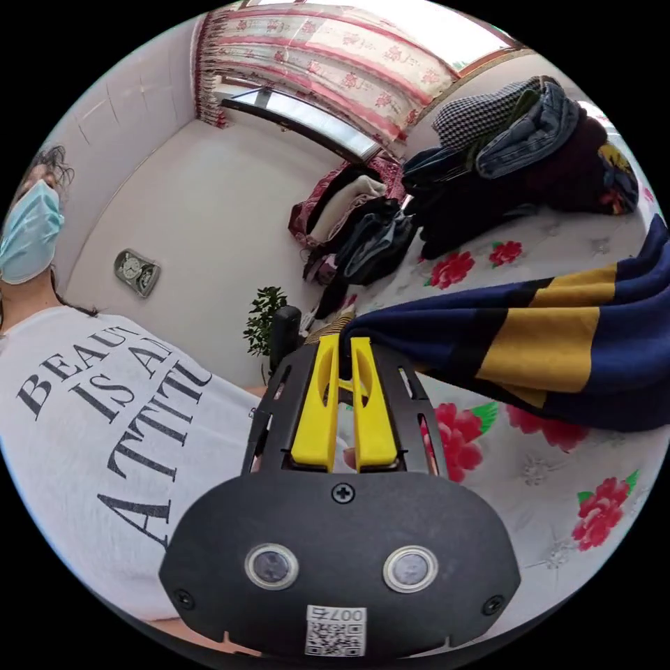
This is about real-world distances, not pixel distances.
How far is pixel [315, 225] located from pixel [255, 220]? Around 1.02 metres, point to point.
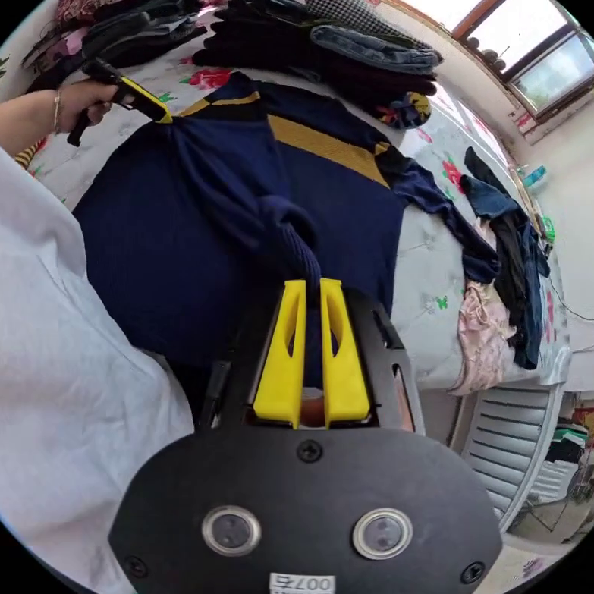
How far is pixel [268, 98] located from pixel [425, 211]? Around 0.42 metres, point to point.
